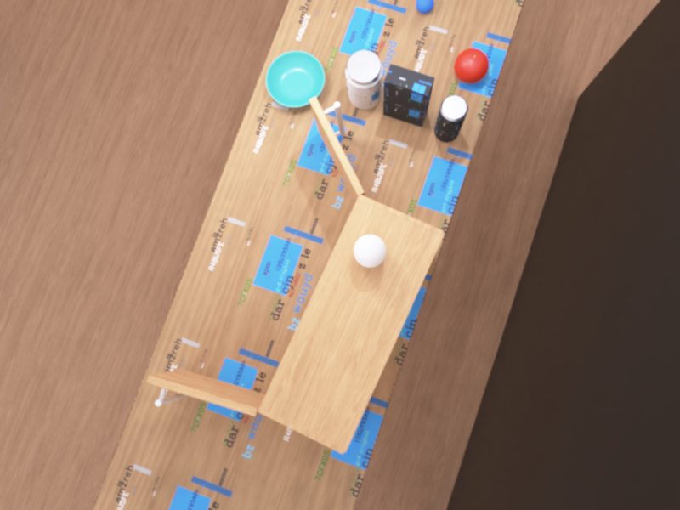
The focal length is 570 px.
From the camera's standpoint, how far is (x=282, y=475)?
115.3 cm

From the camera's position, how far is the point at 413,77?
107.0cm

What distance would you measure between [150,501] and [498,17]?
1272 mm

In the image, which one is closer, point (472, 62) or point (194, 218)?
point (472, 62)

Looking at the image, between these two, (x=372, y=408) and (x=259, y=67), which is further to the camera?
(x=259, y=67)

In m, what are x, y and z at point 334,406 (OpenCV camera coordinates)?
(-0.010, 0.265, 0.990)

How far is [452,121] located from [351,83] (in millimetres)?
216

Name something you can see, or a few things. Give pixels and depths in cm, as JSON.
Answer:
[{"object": "jar", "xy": [364, 79], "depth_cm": 111.3}, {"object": "can", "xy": [450, 118], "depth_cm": 109.1}, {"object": "bowl", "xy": [295, 78], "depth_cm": 126.1}, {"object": "box", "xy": [407, 94], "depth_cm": 109.3}]

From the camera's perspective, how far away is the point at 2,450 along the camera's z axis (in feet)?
6.739

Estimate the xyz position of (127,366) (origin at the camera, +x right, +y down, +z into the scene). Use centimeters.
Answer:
(-77.6, 40.7, 206.4)

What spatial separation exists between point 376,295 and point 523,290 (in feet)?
3.439

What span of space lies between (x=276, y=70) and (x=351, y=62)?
212 millimetres

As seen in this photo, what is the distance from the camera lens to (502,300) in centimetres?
200.3

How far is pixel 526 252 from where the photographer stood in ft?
6.625

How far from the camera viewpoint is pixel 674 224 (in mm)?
953

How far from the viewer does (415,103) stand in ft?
3.670

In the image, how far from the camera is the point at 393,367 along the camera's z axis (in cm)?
116.6
